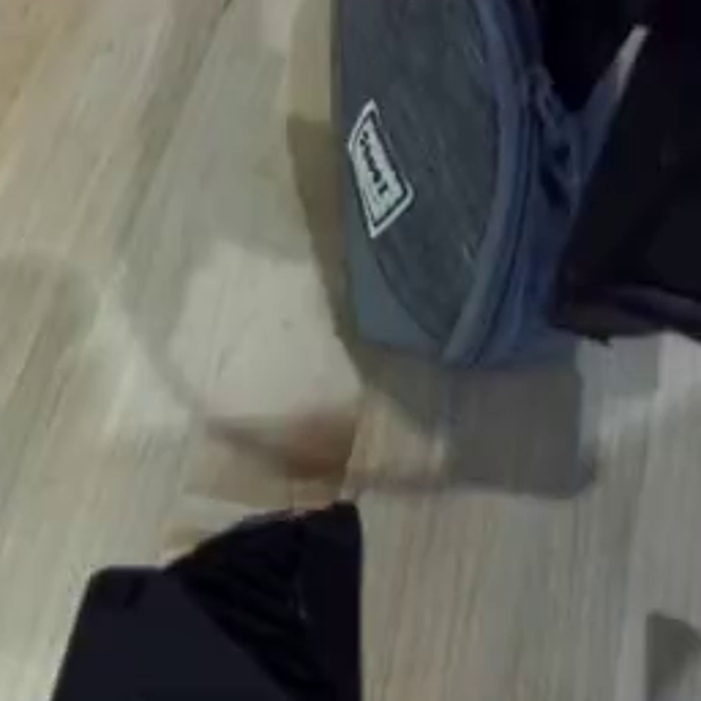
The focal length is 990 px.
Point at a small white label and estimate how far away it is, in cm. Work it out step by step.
Position in the image: (383, 186)
Endpoints: (363, 106), (394, 222)
Span in the image = sqrt((394 - 363)^2 + (222 - 106)^2) = 120 px
True span ≈ 3.8 cm
Distance from the camera = focal length * true span / span in the image = 990 * 3.8 / 120 = 31.4 cm
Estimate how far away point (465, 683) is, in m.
0.28
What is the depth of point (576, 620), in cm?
29.4
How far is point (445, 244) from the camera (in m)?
0.28
